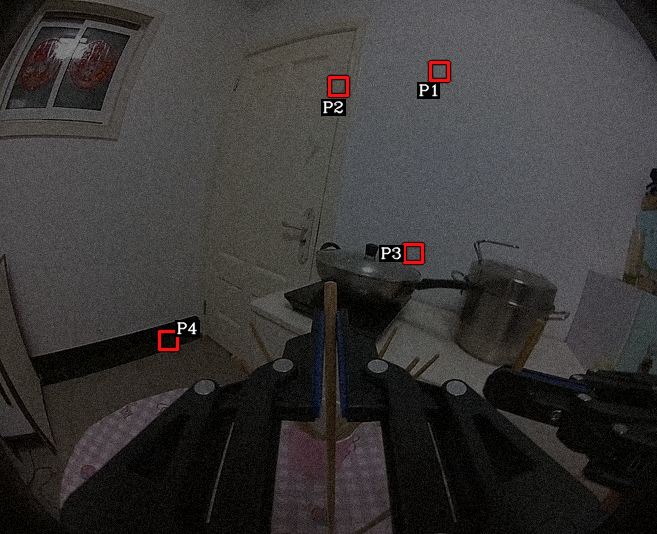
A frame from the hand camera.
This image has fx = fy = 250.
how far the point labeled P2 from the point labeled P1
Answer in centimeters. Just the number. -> 47.3
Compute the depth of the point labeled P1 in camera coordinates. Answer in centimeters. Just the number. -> 78.3
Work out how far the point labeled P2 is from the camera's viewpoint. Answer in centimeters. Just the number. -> 100.5
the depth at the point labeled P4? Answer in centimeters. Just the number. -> 143.1
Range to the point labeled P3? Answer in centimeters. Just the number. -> 92.6
